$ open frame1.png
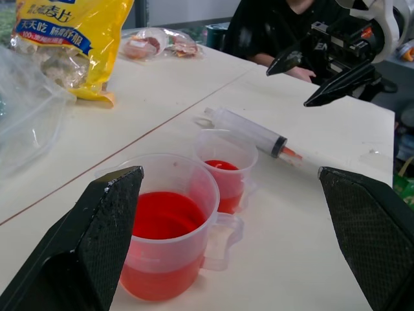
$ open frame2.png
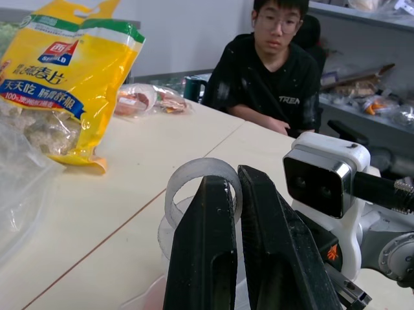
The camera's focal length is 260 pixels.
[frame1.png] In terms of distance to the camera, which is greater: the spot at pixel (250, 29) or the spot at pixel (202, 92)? The spot at pixel (250, 29) is the farther one.
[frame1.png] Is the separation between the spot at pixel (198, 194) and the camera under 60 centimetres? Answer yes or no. Yes
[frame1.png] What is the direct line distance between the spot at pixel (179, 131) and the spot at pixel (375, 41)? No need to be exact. Close to 29 centimetres.
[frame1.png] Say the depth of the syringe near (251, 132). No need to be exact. Around 43 centimetres.
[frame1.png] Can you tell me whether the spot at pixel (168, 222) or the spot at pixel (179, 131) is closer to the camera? The spot at pixel (168, 222) is nearer the lens.
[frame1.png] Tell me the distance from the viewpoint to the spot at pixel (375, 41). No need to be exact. That's 25 centimetres.
